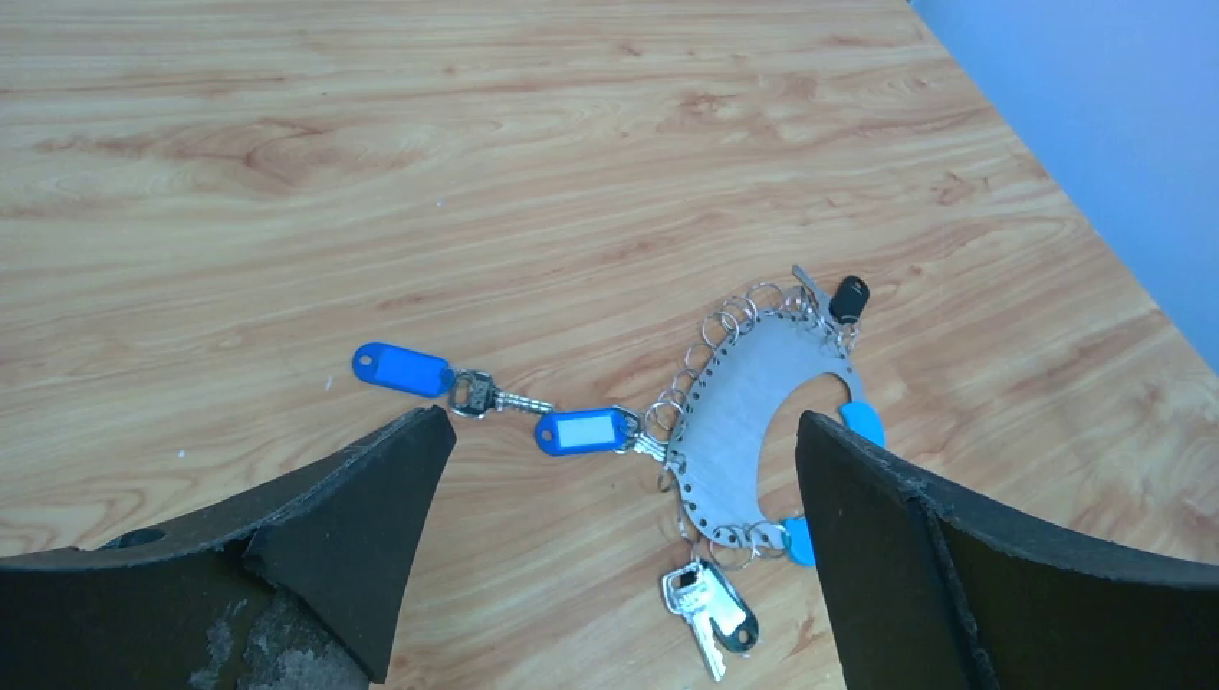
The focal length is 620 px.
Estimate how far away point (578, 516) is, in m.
0.30
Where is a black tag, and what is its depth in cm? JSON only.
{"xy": [848, 302], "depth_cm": 42.9}
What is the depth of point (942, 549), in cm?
8.1
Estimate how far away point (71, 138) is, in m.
0.31
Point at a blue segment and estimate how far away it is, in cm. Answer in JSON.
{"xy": [404, 370], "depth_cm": 30.6}
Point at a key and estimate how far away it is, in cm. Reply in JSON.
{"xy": [683, 585], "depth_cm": 30.2}
